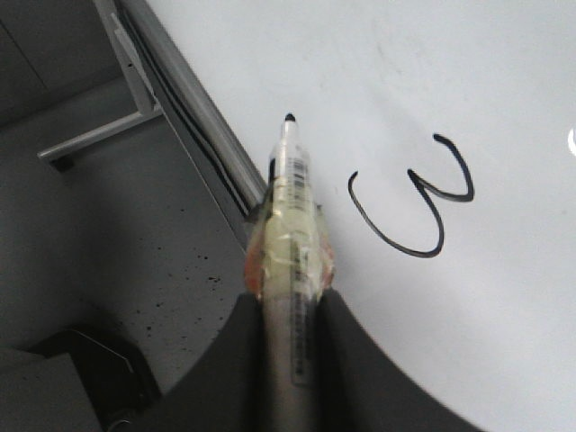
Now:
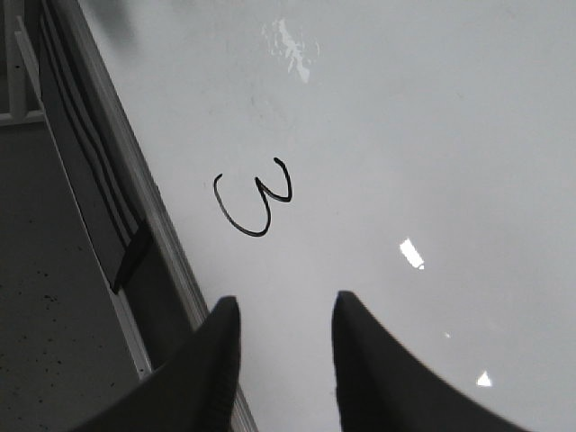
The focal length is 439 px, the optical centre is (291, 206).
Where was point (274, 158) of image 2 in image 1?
[434, 136]
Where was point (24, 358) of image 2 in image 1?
[205, 339]
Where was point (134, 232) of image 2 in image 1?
hidden
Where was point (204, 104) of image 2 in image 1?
[312, 75]
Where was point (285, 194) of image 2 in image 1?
[463, 190]
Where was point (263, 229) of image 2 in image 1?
[434, 245]
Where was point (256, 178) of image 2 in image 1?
[410, 171]
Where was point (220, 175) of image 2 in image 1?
[355, 173]
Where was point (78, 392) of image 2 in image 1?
hidden
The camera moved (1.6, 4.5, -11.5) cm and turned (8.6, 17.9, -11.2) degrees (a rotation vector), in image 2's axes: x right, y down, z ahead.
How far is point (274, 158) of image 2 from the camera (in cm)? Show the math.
In image 1: (434, 136)
Lens distortion: small
With the camera's turn undone = (434, 136) rotated by (-8.6, -17.9, 11.2) degrees = (296, 219)
Disparity in y = 219 - 158 = 61 px
Pixels from centre = 219 - 206 = 13 px
Depth = (focal length × move down - pixels from centre × move ahead) / disparity = (439 × 4.5 - 13 × (-11.5)) / 61 = (1975.5 - (-149.5)) / 61 = 2125 / 61 = 34.8 cm
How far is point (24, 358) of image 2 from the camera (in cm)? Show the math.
In image 1: (205, 339)
Lens distortion: small
With the camera's turn undone = (205, 339) rotated by (-8.6, -17.9, 11.2) degrees = (-1, 401)
Disparity in y = 401 - 358 = 43 px
Pixels from centre = 401 - 206 = 195 px
Depth = (focal length × move down - pixels from centre × move ahead) / disparity = (439 × 4.5 - 195 × (-11.5)) / 43 = (1975.5 - (-2242.5)) / 43 = 4218 / 43 = 98.1 cm
